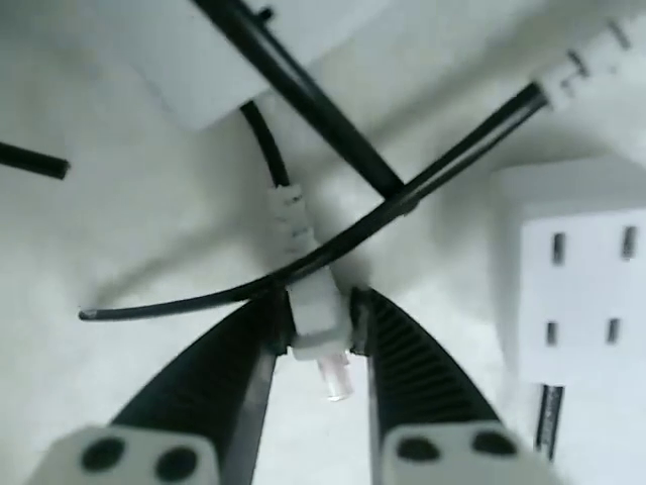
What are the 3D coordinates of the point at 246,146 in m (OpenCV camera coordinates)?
(-0.016, -0.020, 0.102)

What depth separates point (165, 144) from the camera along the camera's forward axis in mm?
103

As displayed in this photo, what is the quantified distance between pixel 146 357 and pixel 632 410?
0.147 meters

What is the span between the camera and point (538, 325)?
99 mm

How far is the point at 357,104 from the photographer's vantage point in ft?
0.312

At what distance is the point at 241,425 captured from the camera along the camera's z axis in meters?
0.085

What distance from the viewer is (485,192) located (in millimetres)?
104

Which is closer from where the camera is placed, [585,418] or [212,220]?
[212,220]

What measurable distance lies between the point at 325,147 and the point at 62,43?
57 millimetres

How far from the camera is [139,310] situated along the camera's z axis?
0.126m

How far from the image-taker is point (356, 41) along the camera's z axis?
3.52 inches

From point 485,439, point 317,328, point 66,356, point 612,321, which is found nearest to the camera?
point 485,439

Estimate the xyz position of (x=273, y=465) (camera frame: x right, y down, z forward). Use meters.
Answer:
(-0.016, 0.082, 0.164)

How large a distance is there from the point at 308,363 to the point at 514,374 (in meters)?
0.057

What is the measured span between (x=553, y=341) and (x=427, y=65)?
0.065 m

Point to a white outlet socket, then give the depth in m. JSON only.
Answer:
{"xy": [585, 283], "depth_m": 0.093}

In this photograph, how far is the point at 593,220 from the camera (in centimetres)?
8.7

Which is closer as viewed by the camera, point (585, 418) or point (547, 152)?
point (547, 152)

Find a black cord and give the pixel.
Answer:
(404, 193)

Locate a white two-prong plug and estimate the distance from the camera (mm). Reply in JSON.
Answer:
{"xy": [316, 325], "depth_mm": 120}
